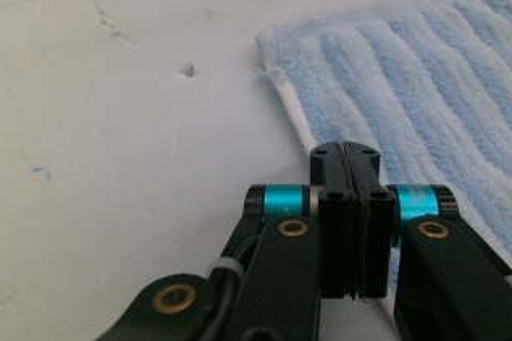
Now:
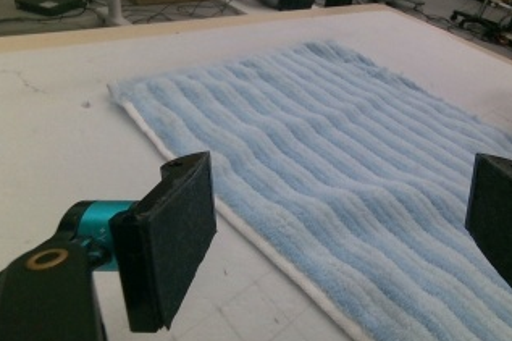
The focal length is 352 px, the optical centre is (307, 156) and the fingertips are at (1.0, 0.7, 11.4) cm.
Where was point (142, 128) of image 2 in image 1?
[307, 148]
